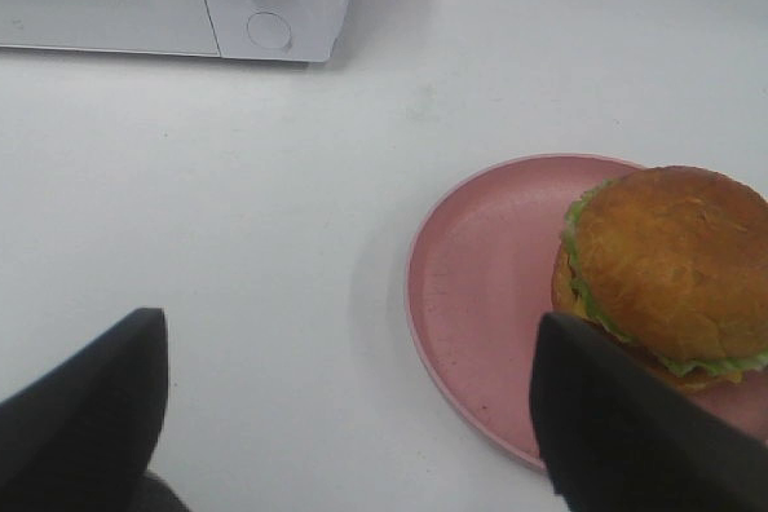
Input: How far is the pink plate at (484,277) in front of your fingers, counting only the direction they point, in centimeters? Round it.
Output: about 25 centimeters
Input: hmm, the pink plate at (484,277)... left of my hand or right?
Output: right
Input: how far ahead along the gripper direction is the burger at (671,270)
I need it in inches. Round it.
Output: about 6 inches
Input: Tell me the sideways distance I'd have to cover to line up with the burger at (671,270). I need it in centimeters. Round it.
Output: right 14 centimeters
